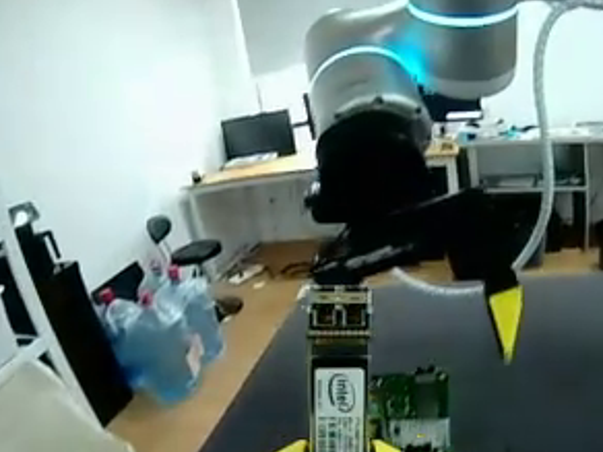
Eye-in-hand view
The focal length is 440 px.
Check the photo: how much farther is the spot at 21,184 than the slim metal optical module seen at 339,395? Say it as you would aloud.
One hundred seventy-two centimetres.
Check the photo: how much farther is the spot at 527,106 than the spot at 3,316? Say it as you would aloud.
One hundred thirty-nine centimetres.
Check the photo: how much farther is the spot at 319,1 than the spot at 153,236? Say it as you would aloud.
Forty-eight centimetres.
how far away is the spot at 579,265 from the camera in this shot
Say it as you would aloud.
Two hundred nineteen centimetres.
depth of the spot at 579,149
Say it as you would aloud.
Two hundred twenty-eight centimetres.
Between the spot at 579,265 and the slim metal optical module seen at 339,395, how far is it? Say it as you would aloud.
Two hundred sixty-six centimetres.
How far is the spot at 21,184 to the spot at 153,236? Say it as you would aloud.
Eighty-four centimetres.
